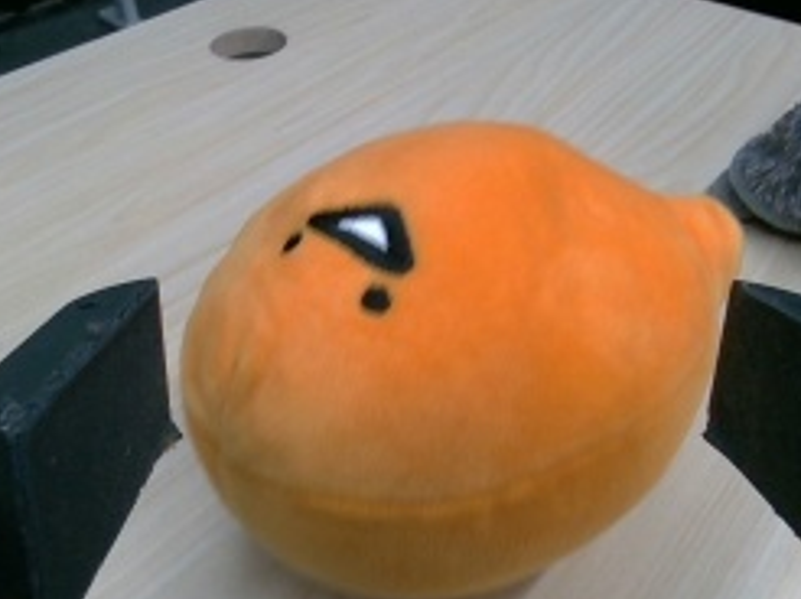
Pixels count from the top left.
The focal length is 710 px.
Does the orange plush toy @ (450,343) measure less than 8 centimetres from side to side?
No.
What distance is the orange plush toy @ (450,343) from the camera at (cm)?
Around 13.7 centimetres.
